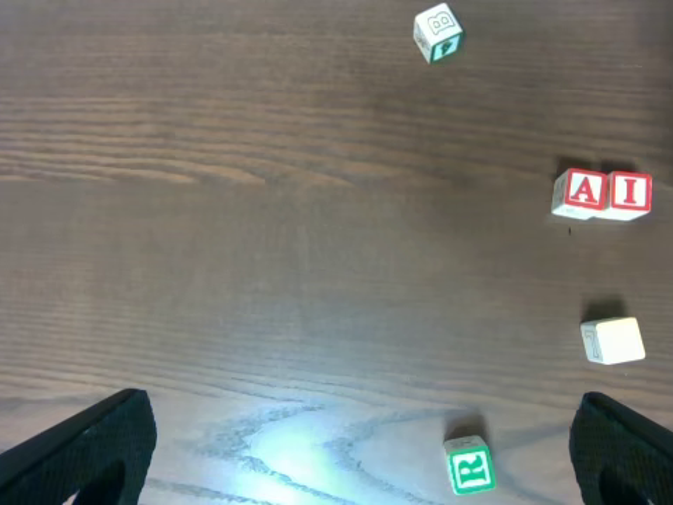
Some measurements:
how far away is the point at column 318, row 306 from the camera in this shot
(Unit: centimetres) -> 37.6
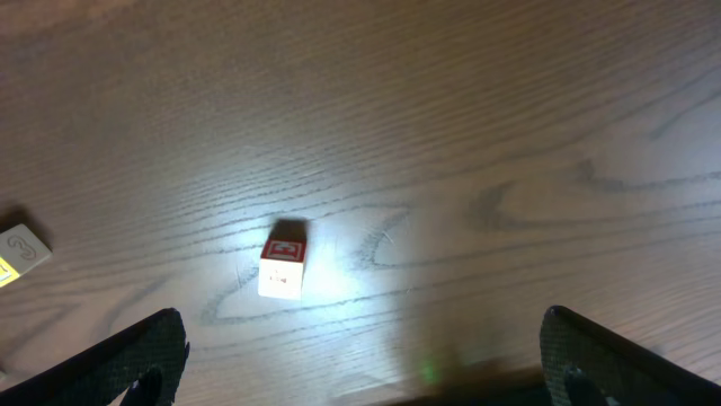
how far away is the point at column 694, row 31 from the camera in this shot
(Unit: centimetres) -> 22.9
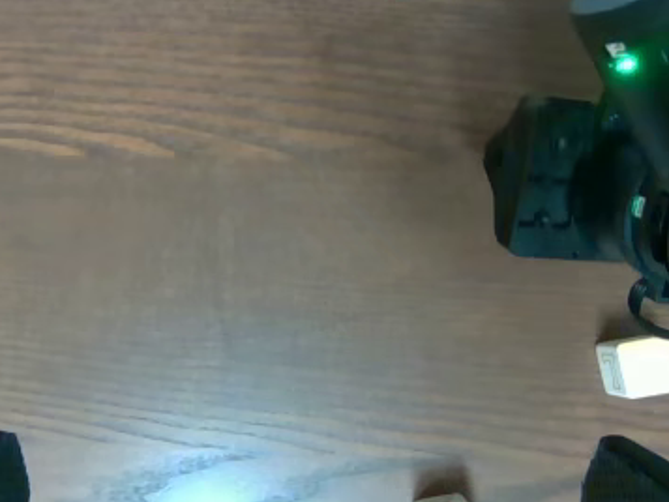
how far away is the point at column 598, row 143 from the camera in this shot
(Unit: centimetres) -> 25.0
